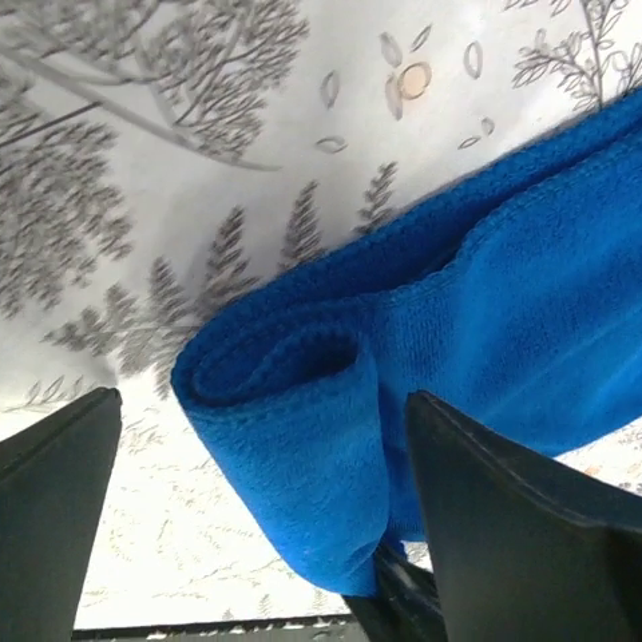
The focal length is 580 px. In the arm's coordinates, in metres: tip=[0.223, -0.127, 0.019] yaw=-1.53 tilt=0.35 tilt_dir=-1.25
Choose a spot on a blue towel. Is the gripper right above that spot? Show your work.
Blue towel: at (613, 268)
Spot straight below the gripper: (261, 402)
Offset right in the picture ≈ 0.111 m
Offset up in the picture ≈ 0.013 m
Picture right, in the arm's axes = (cos(yaw), sin(yaw)) = (cos(-1.53), sin(-1.53)) = (0.041, -0.999)
Picture up, in the arm's axes = (-sin(yaw), cos(yaw)) = (0.999, 0.041)
Move = offset right × picture right + offset up × picture up = 0.111 × (0.041, -0.999) + 0.013 × (0.999, 0.041) = (0.018, -0.110) m
Target = tip + move = (0.223, -0.127) + (0.018, -0.110) = (0.241, -0.237) m
Distance to move = √(0.018² + (-0.110)²) = 0.111 m
Lined up (within 0.02 m)? 0.111 ≥ 0.02, so no
